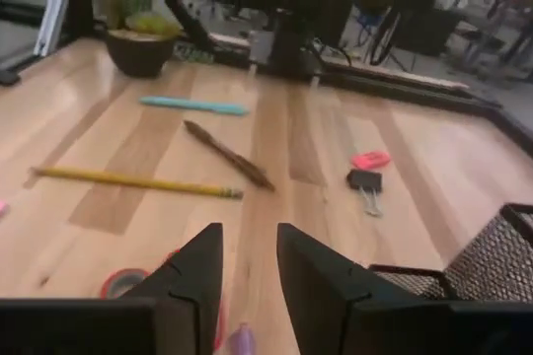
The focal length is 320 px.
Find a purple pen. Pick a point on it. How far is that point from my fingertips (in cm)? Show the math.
Where the fingertips would meet: pixel (252, 233), depth ≈ 10.9 cm
Purple pen: pixel (242, 338), depth ≈ 19.3 cm
Forward = object depth − fingertip depth = 19.3 − 10.9 = 8.4 cm
Right of the fingertips ≈ 0.2 cm
Down from the fingertips ≈ 7.8 cm
Distance = √(forward² + right² + down²) = √(8.4² + 0.2² + 7.8²) = 11.5 cm
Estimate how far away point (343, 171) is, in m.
0.36
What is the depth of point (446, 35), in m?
3.86
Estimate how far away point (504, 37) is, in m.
3.60
